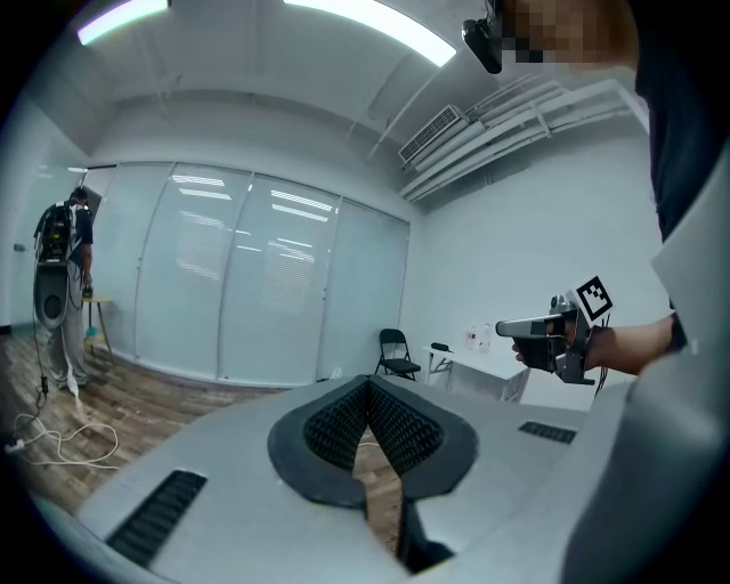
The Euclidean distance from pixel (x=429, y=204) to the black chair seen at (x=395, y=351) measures 249 centimeters.
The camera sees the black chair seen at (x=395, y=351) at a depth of 246 centimeters.
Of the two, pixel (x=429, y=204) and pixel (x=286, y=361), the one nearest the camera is pixel (x=286, y=361).
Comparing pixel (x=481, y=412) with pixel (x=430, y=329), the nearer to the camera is pixel (x=481, y=412).
